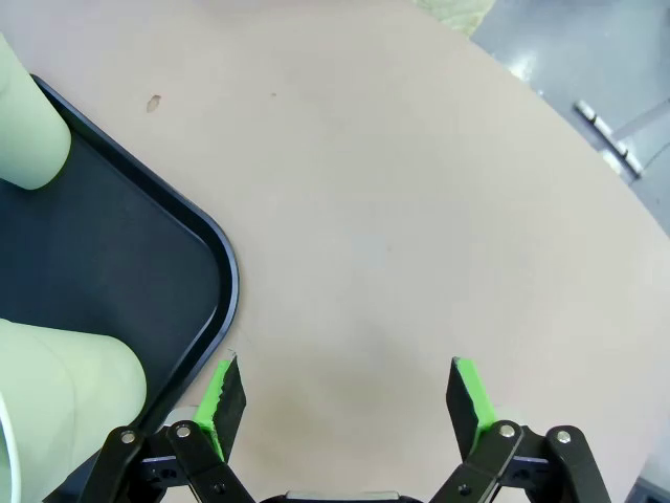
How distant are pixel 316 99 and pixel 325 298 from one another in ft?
0.50

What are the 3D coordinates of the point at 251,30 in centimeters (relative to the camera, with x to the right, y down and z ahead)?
(-7.3, -20.2, 28.0)

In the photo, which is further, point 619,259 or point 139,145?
point 619,259

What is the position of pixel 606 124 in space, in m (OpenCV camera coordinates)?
(1.238, -0.642, 1.343)

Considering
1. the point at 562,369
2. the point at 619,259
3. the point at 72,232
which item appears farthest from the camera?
the point at 619,259

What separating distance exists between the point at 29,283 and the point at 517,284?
38.0cm

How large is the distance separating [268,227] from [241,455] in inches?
6.19

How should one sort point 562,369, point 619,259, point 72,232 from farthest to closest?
point 619,259
point 562,369
point 72,232

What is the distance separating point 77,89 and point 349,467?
0.38 metres

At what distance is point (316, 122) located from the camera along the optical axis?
273 mm

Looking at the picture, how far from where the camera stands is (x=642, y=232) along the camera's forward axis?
0.998ft

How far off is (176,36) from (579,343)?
0.44 metres

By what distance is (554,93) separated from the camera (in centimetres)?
132.1

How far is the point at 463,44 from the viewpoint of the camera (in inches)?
12.05

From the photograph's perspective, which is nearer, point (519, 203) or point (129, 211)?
point (129, 211)

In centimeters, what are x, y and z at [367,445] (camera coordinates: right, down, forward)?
(2.2, 12.5, 24.2)

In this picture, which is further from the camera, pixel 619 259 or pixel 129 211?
pixel 619 259

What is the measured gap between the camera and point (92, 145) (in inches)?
9.64

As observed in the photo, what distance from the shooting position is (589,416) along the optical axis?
0.27 metres

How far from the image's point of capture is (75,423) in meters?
0.12

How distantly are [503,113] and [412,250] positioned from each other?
0.16 m

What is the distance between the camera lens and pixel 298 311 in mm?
251

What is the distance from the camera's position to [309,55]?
0.28 meters
